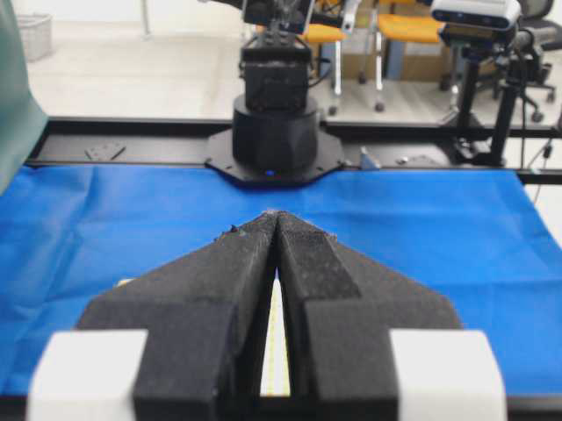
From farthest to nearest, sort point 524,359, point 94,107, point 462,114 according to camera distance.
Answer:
1. point 94,107
2. point 462,114
3. point 524,359

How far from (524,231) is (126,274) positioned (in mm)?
470

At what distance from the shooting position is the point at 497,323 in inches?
21.02

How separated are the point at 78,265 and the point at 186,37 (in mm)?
4346

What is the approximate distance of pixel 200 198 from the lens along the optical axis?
74.0 centimetres

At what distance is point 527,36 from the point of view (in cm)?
75.6

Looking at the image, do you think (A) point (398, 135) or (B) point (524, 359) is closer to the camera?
(B) point (524, 359)

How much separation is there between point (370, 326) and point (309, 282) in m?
0.02

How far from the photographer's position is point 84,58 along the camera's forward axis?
4.12 meters

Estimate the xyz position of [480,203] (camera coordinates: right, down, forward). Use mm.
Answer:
(274, -4, 728)

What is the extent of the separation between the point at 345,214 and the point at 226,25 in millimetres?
4126

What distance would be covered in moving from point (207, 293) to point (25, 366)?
0.47m

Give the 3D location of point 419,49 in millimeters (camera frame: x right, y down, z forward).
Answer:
(970, -1032, 3649)

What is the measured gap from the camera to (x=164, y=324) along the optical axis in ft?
0.24

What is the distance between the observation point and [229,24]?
178.13 inches

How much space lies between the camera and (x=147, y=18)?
14.574ft

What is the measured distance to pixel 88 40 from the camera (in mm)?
4526

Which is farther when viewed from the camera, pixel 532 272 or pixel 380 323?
pixel 532 272

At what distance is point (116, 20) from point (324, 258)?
4895 mm

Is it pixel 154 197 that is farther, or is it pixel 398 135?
pixel 398 135

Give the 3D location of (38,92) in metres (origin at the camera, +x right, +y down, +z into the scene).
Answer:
(-1.456, -0.717, 3.483)

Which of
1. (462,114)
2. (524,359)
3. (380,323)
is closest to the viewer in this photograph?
(380,323)

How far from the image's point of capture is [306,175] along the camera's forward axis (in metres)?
0.77
